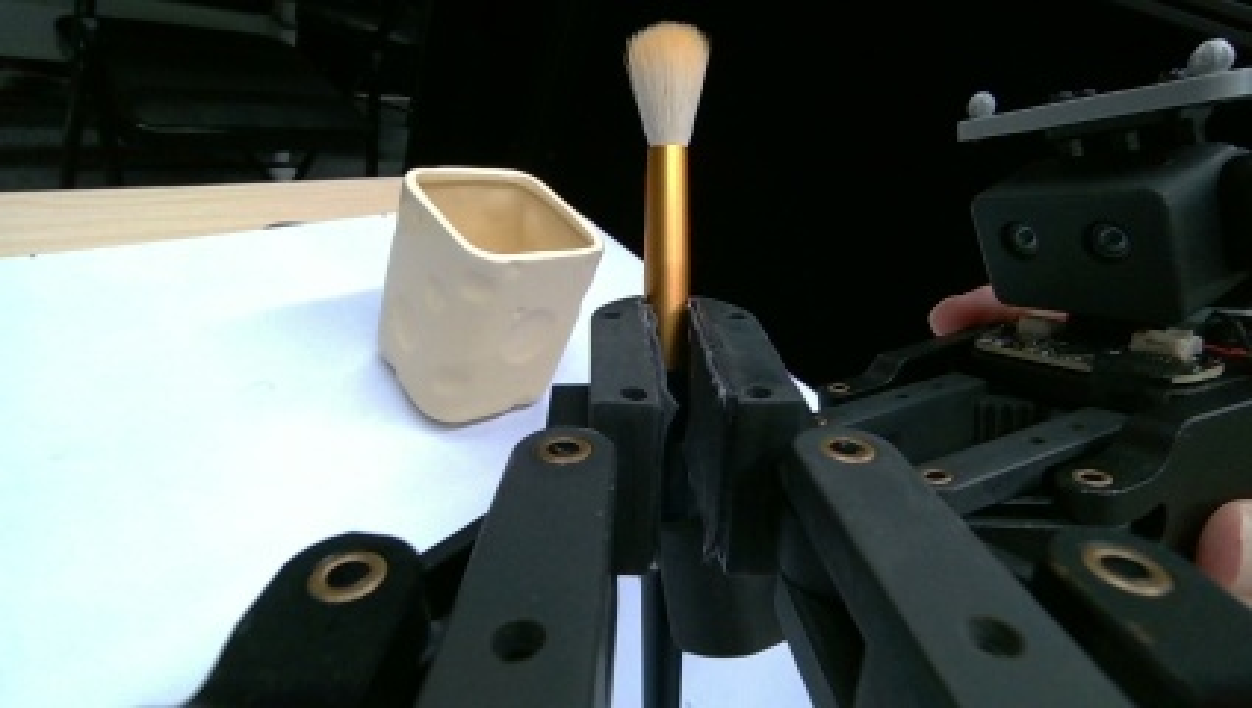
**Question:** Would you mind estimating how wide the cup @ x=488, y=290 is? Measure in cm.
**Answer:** Looks like 9.8 centimetres.

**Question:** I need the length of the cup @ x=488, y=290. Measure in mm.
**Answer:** It's 137 millimetres long.

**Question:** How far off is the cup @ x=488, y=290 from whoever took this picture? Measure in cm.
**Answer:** 28.1 centimetres, roughly.

